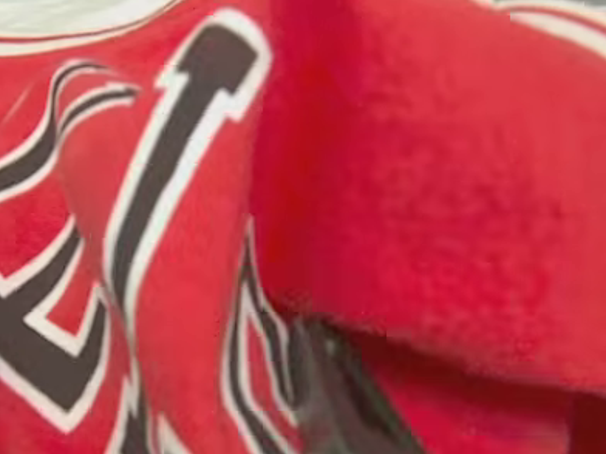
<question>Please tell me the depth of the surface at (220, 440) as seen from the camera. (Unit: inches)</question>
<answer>~3.1 in</answer>
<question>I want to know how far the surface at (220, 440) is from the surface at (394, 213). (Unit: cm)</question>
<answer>~3.5 cm</answer>
